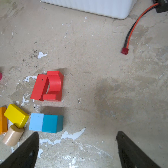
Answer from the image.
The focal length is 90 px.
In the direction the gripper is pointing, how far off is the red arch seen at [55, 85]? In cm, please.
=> Estimated 13.3 cm.
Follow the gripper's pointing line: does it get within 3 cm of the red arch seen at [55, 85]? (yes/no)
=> no
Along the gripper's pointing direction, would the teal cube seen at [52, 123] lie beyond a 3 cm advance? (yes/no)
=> yes
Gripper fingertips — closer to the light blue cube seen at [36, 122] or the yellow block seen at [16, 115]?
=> The light blue cube is nearer.
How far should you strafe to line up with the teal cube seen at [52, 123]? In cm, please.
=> 4.5 cm left, roughly.
